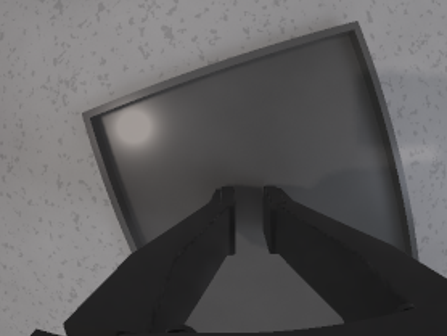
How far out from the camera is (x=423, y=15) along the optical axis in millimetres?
142

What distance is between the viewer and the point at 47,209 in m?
0.17

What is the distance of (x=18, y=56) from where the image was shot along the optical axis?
15.7cm

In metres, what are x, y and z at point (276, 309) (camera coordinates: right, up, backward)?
(0.030, -0.087, -0.171)

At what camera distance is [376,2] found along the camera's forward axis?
0.14m

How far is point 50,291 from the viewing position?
181 millimetres

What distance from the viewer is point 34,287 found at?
182 mm

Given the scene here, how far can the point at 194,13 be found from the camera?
0.15 metres

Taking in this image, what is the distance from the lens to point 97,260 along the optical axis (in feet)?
0.57

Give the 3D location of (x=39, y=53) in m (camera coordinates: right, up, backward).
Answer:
(-0.116, 0.067, -0.156)

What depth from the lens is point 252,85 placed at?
15.2 centimetres
